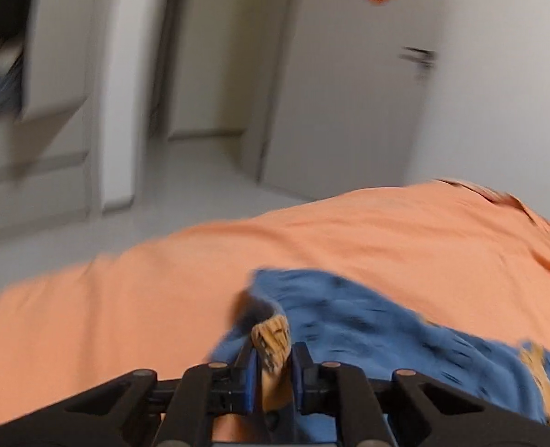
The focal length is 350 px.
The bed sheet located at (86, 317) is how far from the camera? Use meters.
0.17 m
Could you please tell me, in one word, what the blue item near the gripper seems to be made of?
Fabric
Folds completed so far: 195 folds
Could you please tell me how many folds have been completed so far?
So far, 195 folds have been completed.
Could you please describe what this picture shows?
A black gripper is at a piece of blue and yellowish cloth lying on an orange fabric-covered surface, with a pale door and a grey floor blurred in the background.
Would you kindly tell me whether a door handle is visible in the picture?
Yes, a door handle is visible in the background.
